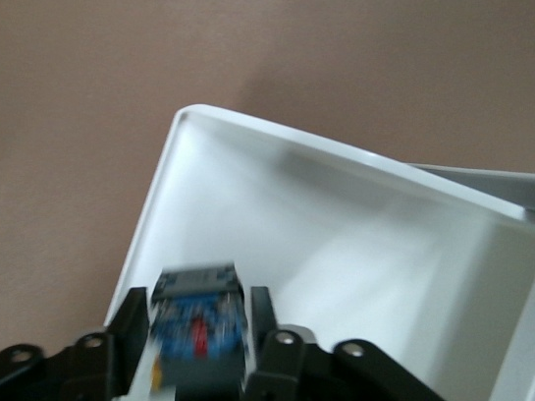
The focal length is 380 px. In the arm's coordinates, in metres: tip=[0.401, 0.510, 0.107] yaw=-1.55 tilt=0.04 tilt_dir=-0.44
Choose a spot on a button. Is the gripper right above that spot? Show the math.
Button: at (197, 321)
Spot straight below the gripper: (198, 305)
Error right in the image ≈ 0.001 m
Error up in the image ≈ 0.007 m (measured parallel to the ground, though from here the point appears below the landing spot)
Image right, in the arm's axes = (cos(yaw), sin(yaw)) = (cos(-1.55), sin(-1.55)) = (0.021, -1.000)
Image up, in the arm's axes = (-sin(yaw), cos(yaw)) = (1.000, 0.021)
Move = error right · image right + error up · image up = 0.001 · (0.021, -1.000) + 0.007 · (1.000, 0.021) = (0.007, -0.001) m
New position = tip + move = (0.401, 0.510) + (0.007, -0.001) = (0.408, 0.509) m
Distance to move = √(0.007² + (-0.001)²) = 0.007 m
Lined up (within 0.02 m)? 0.007 < 0.02, so yes
